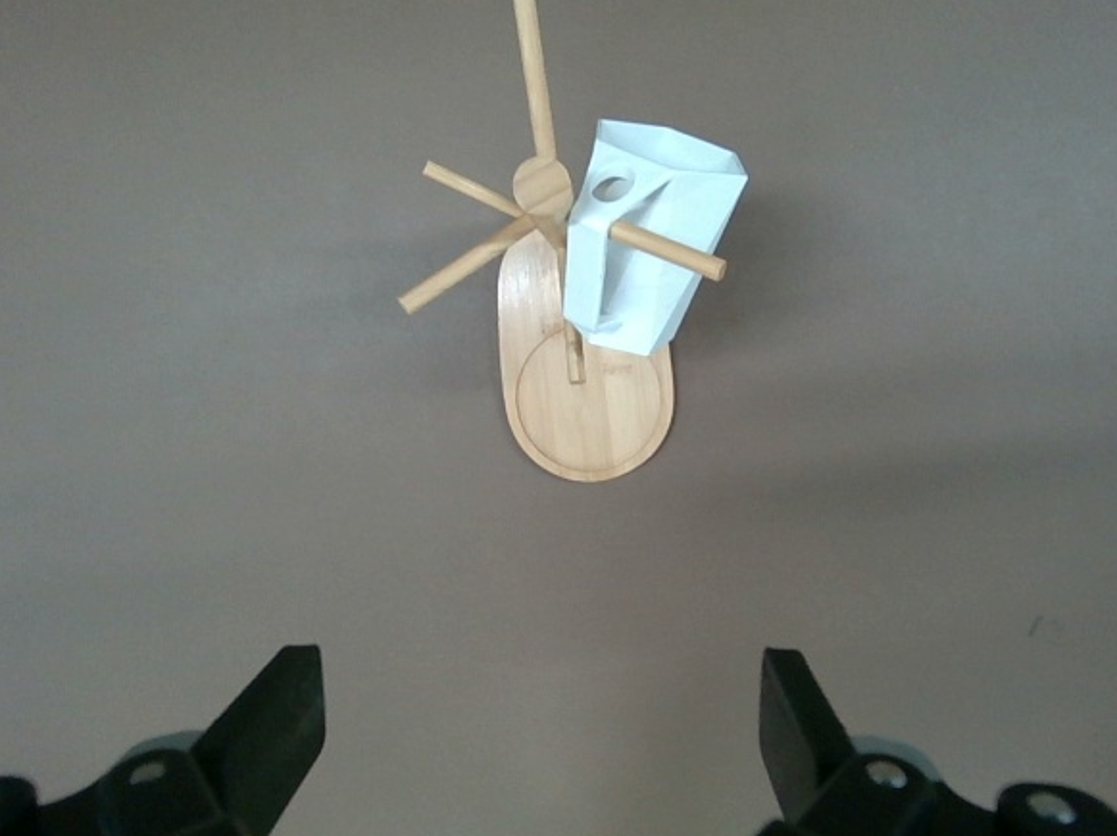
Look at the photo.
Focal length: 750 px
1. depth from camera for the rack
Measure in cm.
61.2
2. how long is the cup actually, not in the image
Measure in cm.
11.6
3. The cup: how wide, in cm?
7.4
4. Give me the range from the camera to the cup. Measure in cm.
36.6
